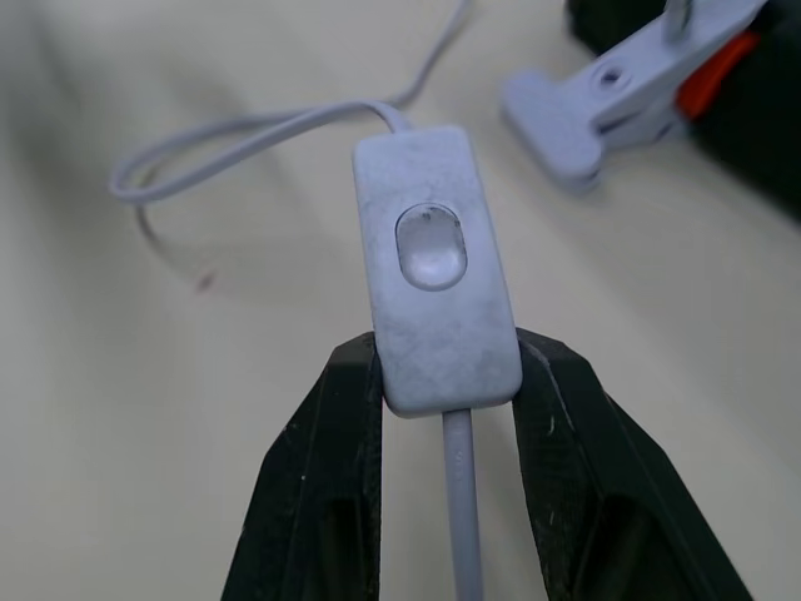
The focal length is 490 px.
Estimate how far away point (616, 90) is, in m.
0.207
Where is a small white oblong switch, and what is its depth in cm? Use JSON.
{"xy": [432, 266], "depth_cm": 8.8}
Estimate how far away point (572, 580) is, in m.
0.066
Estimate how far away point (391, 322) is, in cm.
8.5
